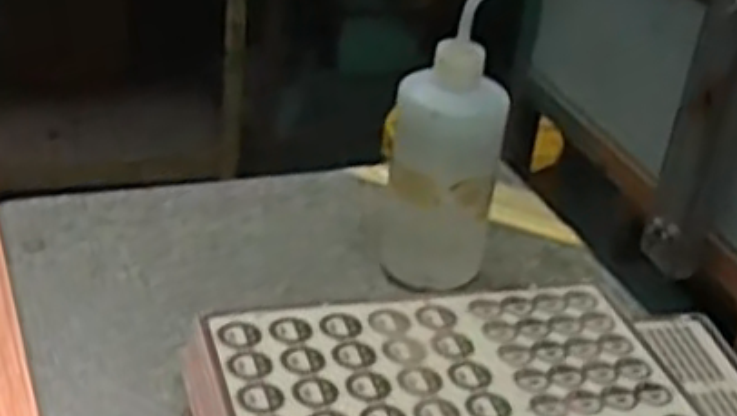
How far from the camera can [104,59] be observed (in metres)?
1.893

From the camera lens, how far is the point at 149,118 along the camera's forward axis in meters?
1.767

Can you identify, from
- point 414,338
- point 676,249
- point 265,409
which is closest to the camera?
point 265,409

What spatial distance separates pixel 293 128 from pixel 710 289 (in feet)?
4.031

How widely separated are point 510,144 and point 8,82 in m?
1.213

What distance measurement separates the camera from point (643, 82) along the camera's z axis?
76.0cm

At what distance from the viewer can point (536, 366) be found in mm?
625

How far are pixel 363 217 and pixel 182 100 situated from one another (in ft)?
3.614

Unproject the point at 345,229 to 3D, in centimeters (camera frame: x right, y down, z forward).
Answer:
(-1.6, 1.6, 81.1)

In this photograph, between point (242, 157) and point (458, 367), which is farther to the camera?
point (242, 157)

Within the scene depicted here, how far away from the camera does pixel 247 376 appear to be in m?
0.589

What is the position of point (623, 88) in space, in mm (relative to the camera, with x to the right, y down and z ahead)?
(180, -84, 790)

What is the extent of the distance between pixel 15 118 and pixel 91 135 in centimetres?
13.6

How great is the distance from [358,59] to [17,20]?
0.588 metres

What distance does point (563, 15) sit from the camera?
2.826 ft

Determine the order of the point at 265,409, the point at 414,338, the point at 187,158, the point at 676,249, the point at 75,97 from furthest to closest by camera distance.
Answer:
the point at 75,97
the point at 187,158
the point at 676,249
the point at 414,338
the point at 265,409

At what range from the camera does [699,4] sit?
0.689 metres

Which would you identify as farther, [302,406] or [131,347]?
[131,347]

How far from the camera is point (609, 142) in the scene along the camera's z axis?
816 millimetres

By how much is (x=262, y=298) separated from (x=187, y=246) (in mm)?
76

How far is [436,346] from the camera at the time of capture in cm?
63.3

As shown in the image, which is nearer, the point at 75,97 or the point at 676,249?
the point at 676,249

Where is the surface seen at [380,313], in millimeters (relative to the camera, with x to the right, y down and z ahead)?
(7, 62, 661)
